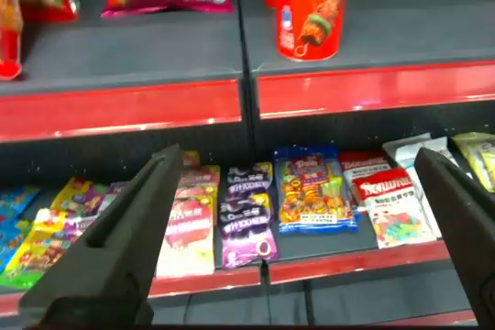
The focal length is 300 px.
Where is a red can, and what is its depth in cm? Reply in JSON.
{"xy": [310, 18], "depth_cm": 26.6}
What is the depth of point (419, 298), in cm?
89.6
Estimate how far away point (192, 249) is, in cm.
59.3
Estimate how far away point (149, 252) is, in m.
0.09
